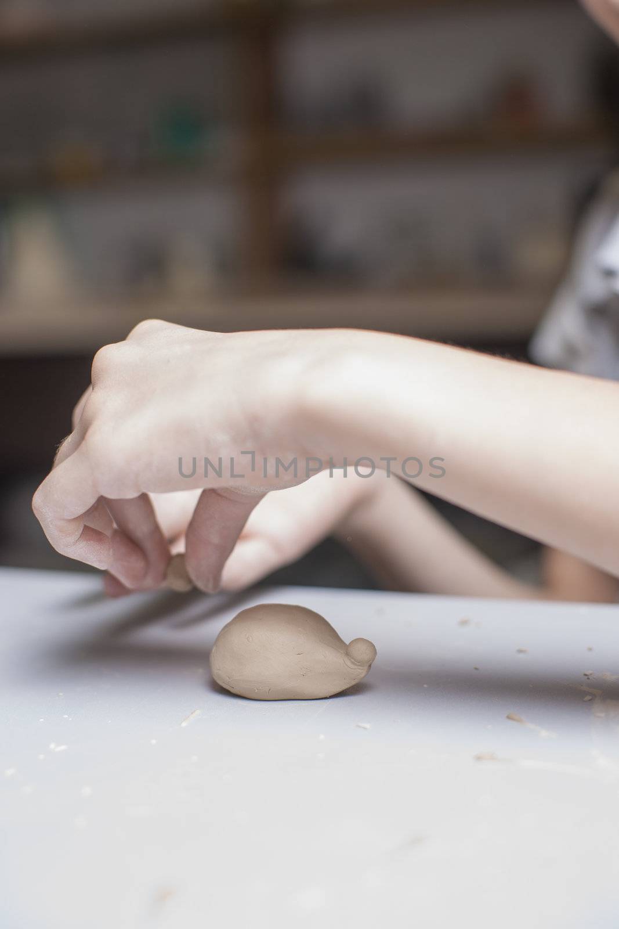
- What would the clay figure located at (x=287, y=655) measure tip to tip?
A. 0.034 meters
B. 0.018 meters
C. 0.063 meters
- C.
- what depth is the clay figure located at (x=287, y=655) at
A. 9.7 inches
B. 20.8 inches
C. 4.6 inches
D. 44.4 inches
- B.
